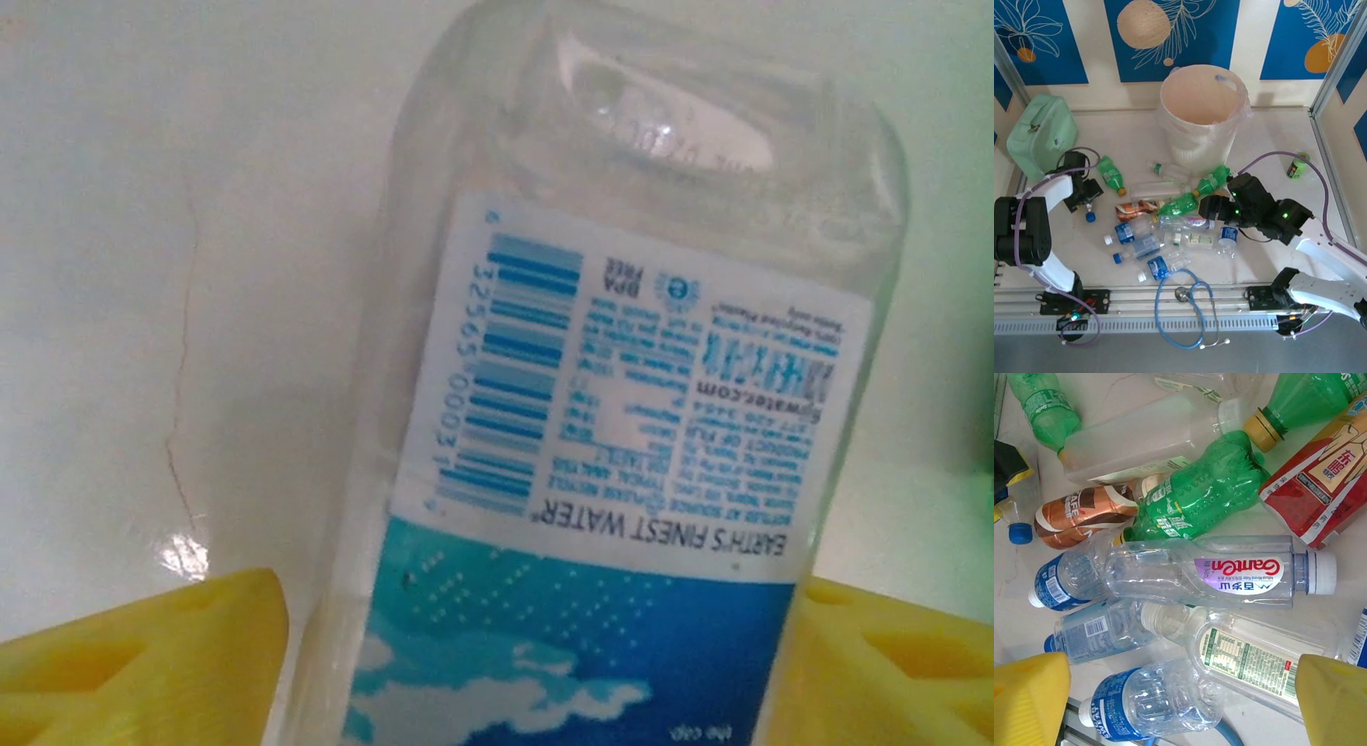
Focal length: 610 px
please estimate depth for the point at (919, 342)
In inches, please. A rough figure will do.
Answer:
4 inches.
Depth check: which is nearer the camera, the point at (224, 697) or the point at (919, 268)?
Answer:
The point at (224, 697).
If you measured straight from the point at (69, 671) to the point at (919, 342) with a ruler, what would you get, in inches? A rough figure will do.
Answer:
5 inches.
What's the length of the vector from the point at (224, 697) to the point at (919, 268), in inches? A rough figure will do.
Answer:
5 inches.
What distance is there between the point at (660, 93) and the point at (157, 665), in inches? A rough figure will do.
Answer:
4 inches.
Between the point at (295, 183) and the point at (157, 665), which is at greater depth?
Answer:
The point at (295, 183).
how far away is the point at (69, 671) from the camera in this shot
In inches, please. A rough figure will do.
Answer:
3 inches.
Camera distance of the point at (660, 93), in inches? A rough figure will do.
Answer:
4 inches.
